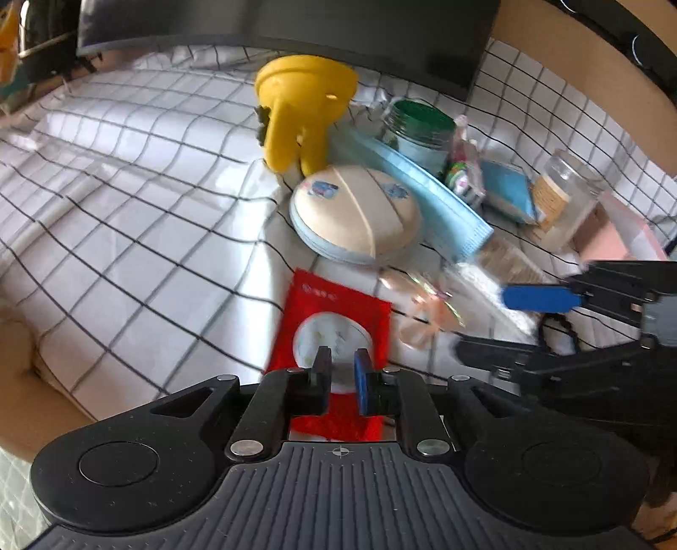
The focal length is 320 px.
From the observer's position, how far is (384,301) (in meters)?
0.213

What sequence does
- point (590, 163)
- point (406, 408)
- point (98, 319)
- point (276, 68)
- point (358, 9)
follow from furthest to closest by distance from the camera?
point (590, 163) > point (358, 9) > point (276, 68) > point (98, 319) > point (406, 408)

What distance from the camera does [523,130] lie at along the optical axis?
0.385m

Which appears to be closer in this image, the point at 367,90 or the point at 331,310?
the point at 331,310

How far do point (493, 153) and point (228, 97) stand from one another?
356mm

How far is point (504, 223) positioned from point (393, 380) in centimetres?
28.9

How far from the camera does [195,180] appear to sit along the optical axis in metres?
0.256

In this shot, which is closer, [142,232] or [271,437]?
[271,437]

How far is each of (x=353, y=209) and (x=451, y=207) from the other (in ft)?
0.287

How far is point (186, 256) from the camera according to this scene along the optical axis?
206 mm

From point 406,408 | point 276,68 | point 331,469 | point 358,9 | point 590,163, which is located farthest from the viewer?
point 590,163

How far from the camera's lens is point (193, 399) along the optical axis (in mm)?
81

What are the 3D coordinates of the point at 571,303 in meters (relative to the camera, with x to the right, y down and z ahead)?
(0.136, 0.014, 0.153)

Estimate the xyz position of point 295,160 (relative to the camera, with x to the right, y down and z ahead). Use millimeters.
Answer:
(-39, -98, 249)

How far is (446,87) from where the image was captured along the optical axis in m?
0.317

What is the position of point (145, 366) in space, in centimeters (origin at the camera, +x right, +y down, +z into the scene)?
(-11.1, 4.9, 15.2)

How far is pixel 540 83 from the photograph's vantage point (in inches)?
14.29

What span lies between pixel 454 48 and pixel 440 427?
387 millimetres

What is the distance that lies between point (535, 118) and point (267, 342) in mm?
494

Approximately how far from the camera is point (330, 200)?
0.217m

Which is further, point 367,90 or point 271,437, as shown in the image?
point 367,90

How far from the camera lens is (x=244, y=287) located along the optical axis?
0.645 feet

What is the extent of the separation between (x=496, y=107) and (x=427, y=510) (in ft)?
1.648
